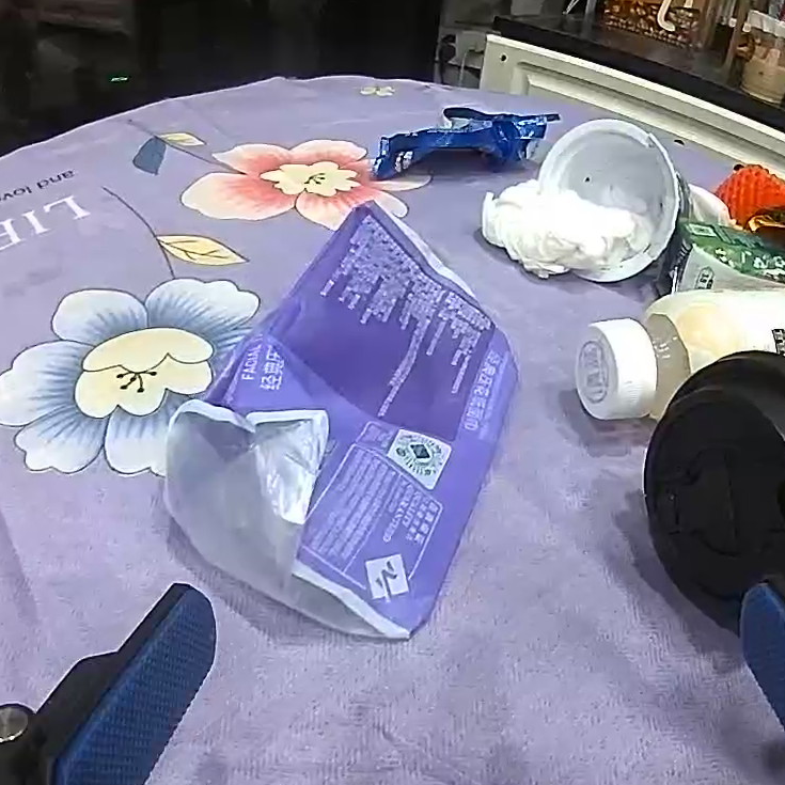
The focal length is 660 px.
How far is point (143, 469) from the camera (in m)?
0.219
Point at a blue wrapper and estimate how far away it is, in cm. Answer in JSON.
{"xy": [503, 137], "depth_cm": 45.5}
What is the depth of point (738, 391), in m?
0.186
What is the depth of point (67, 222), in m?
0.339
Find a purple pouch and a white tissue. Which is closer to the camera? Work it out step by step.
Purple pouch: pixel (372, 340), depth: about 24.1 cm
White tissue: pixel (550, 229), depth: about 35.0 cm
Comparison: 24.1 < 35.0
Closer: purple pouch
